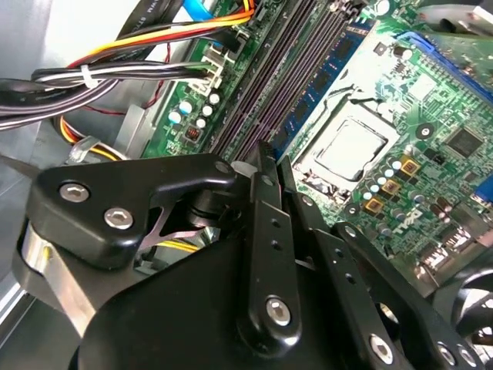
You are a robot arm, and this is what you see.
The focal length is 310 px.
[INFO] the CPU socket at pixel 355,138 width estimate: 64 mm.
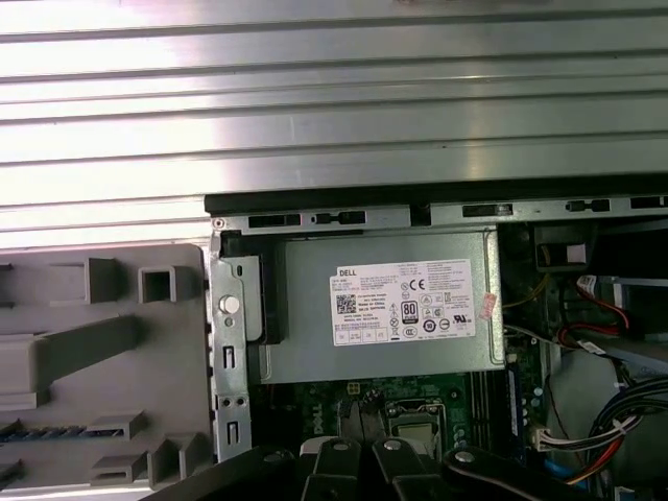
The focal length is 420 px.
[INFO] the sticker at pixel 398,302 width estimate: 42 mm.
